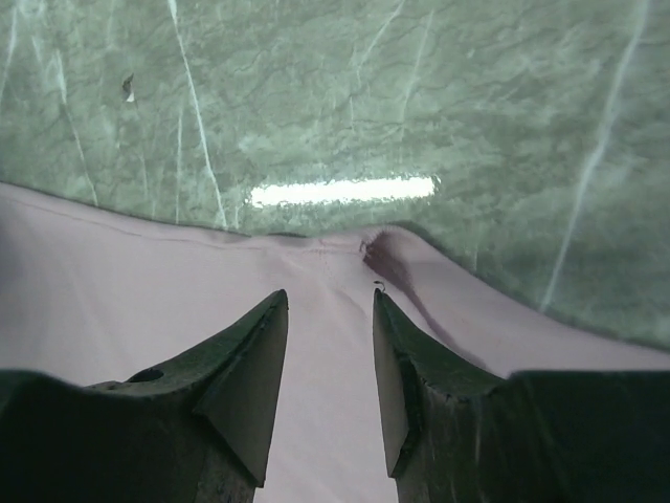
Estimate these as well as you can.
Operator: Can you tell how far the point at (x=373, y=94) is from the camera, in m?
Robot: It's about 0.183 m away.
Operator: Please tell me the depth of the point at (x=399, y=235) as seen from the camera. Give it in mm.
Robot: Around 188 mm.
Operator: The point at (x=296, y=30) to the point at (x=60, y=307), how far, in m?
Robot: Roughly 0.258 m in a straight line.
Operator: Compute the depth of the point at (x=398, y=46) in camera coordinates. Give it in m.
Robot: Roughly 0.175 m from the viewpoint.
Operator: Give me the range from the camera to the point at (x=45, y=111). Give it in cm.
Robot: 26.9 cm or so.
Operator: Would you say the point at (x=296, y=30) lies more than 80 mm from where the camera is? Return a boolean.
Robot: True
